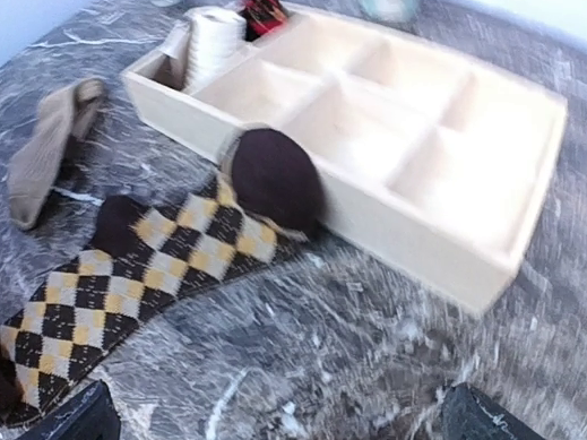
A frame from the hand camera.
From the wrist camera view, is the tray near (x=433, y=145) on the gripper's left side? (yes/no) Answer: no
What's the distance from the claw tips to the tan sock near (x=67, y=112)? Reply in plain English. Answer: Close to 32.7 centimetres.
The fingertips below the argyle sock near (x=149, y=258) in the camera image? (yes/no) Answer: Yes.
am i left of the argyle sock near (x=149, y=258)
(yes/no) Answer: no
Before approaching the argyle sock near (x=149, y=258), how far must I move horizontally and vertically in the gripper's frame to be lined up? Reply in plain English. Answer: Go 8.6 centimetres left and 4.1 centimetres down.
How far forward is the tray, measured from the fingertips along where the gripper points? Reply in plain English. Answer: 16.6 centimetres more.
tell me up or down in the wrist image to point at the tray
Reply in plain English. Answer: Go up to aim at the tray.
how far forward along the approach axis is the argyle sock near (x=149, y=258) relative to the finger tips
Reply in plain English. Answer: Still 14.2 centimetres.
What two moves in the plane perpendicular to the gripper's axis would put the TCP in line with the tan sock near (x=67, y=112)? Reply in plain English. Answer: You'd move 19.7 centimetres left and 3.8 centimetres up.
